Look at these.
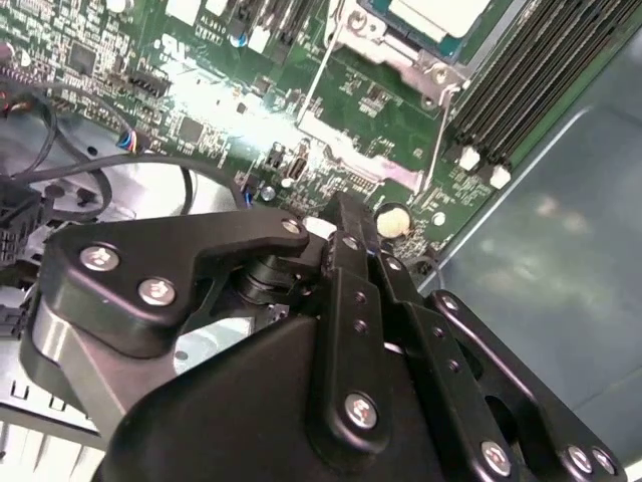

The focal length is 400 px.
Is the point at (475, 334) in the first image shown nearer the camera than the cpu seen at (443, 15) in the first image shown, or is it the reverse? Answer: The point at (475, 334) in the first image shown
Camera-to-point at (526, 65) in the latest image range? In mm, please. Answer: Roughly 189 mm
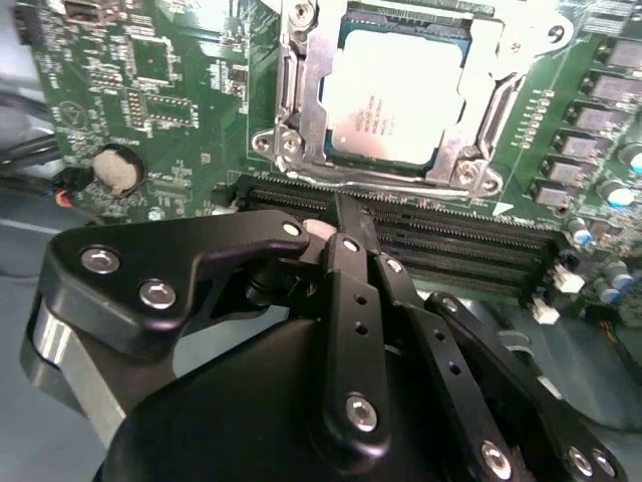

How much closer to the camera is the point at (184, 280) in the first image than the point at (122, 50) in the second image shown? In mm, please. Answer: 78 mm
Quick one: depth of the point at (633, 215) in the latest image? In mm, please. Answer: Roughly 161 mm
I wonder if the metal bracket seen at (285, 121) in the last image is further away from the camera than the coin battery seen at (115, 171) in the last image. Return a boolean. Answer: False
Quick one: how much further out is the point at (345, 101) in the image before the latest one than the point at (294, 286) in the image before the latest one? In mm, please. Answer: Roughly 89 mm
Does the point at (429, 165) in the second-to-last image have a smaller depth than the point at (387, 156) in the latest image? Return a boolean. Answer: False
